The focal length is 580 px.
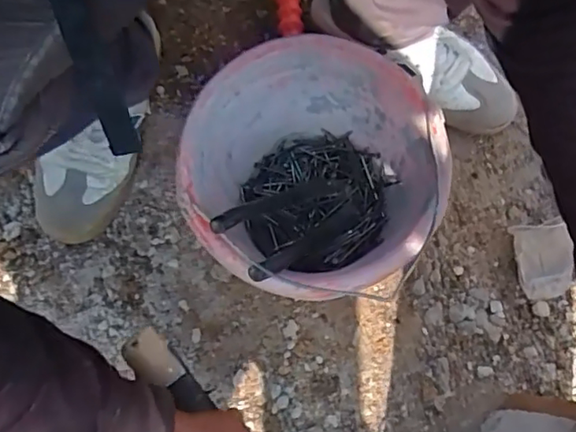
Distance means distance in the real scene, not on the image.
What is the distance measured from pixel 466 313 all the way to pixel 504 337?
5.4 centimetres

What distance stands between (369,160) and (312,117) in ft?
0.260

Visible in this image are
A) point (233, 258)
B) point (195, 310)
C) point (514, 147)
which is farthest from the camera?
point (514, 147)

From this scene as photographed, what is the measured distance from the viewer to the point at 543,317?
665mm

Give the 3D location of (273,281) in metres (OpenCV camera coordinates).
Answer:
(-0.013, 0.056, 0.489)

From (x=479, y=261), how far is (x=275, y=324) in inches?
10.01

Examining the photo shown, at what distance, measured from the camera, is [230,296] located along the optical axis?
0.644 metres

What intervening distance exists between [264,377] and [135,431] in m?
0.269

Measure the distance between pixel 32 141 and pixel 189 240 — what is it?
25.8cm

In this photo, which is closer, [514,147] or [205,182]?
[205,182]

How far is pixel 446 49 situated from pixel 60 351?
527 mm

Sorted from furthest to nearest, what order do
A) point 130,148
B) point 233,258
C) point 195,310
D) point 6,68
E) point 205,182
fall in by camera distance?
1. point 195,310
2. point 205,182
3. point 233,258
4. point 130,148
5. point 6,68

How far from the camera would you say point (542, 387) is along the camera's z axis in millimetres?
641

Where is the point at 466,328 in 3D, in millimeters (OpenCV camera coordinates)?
(207, 130, 658)

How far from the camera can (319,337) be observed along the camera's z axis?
637mm

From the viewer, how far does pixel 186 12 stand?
2.441 ft

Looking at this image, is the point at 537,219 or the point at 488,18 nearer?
the point at 488,18

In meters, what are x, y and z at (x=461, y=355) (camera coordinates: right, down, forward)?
(0.198, 0.160, 0.648)

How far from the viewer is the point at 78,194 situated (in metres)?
0.623

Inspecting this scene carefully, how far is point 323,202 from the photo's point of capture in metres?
0.637

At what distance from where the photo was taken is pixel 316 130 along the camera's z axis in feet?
2.177

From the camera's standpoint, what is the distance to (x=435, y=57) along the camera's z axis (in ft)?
2.179

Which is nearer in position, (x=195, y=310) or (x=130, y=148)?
(x=130, y=148)
